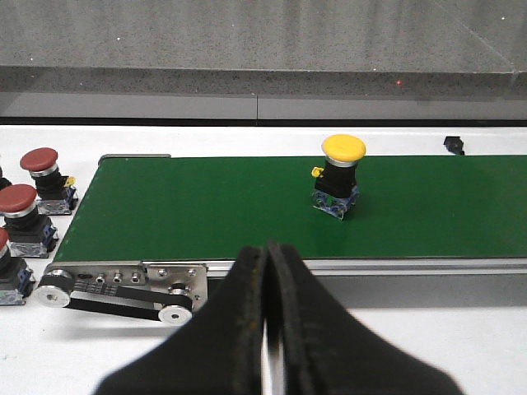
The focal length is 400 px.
From the camera's view, which of right or left makes the statement 'the red-capped button at pixel (39, 160) lies to the ___ of the yellow button at pixel (341, 147)' true?
left
Say someone nudges the red button at pixel (4, 236) straight toward the middle of the picture. Would it slide left or right?
right
If this photo were printed and then turned round through a half circle, which side would the red-capped button at pixel (39, 160) be on, left or right?
right
If tape were laid horizontally from the left edge of the picture, which would it reach using less tape, the red button at pixel (4, 236) or the yellow button at pixel (341, 147)?
the red button
